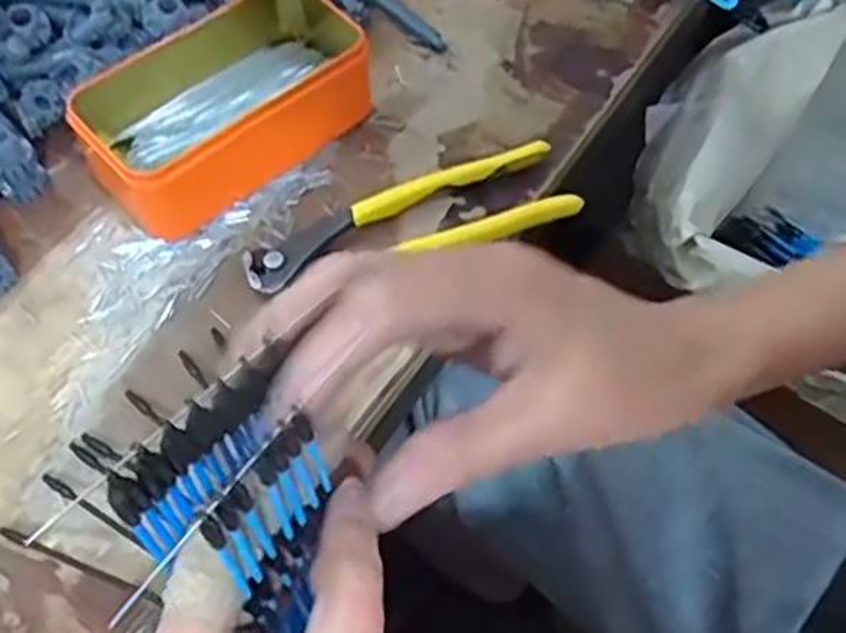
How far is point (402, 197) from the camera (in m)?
0.414
